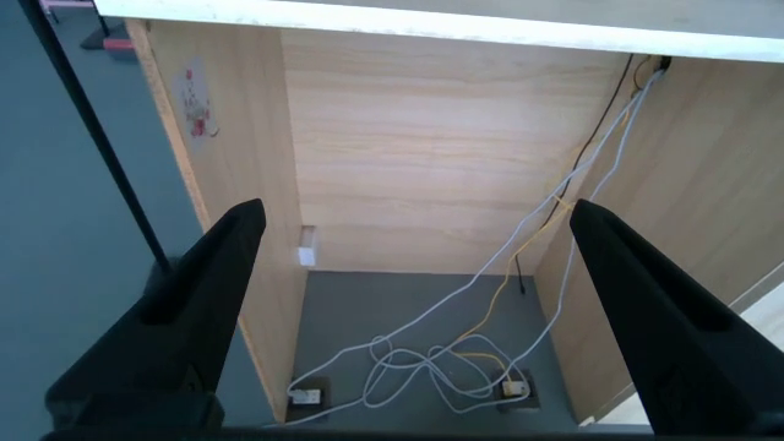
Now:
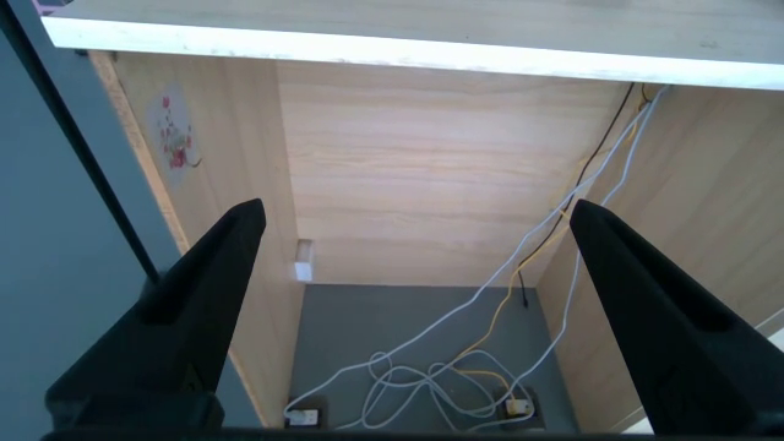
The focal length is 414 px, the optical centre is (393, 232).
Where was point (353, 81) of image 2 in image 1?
[357, 68]
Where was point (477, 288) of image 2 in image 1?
[474, 274]
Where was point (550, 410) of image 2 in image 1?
[545, 391]
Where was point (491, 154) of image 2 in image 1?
[489, 142]
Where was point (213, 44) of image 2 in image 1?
[239, 14]
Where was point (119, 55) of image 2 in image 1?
[152, 25]
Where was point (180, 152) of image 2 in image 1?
[200, 122]
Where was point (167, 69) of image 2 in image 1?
[190, 43]
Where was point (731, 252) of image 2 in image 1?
[716, 231]
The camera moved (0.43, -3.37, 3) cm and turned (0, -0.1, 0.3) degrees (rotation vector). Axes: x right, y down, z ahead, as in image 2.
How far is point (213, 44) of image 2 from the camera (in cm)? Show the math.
In image 1: (239, 14)
Lens distortion: small
With the camera's turn undone = (239, 14) rotated by (0, 0.1, -0.3) degrees = (239, 15)
Disparity in y = 15 − 44 = -29 px
Pixels from centre = 15 − 232 = -217 px
Depth = (focal length × move down − pixels from centre × move ahead) ÷ disparity = (414 × (-3.37) − (-217) × 3) ÷ (-29) = (-1395.18 − (-651)) ÷ (-29) = -744.18 ÷ (-29) = 25.7 cm
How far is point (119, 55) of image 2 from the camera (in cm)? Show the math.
In image 1: (152, 25)
Lens distortion: small
With the camera's turn undone = (152, 25) rotated by (0, 0.1, -0.3) degrees = (152, 26)
Disparity in x = 152 − 119 = 33 px
Pixels from centre = 152 − 393 = -241 px
Depth = (focal length × move right − pixels from centre × move ahead) ÷ disparity = (414 × 0.43 − (-241) × 3) ÷ 33 = (178.02 − (-723)) ÷ 33 = 901.02 ÷ 33 = 27.3 cm
